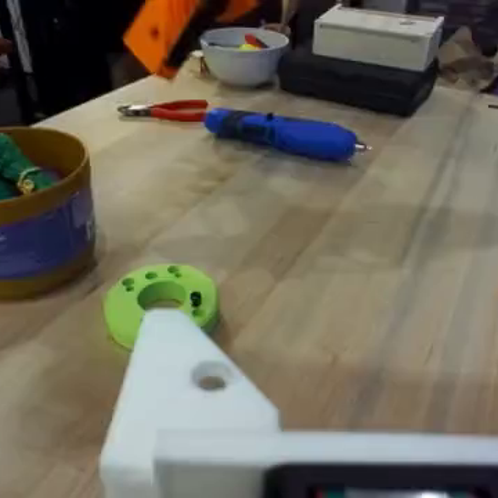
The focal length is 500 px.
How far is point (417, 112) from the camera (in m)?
0.81
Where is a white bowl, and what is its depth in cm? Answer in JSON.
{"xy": [240, 57], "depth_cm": 80.7}
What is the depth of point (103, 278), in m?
0.44
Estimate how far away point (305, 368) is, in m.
0.37
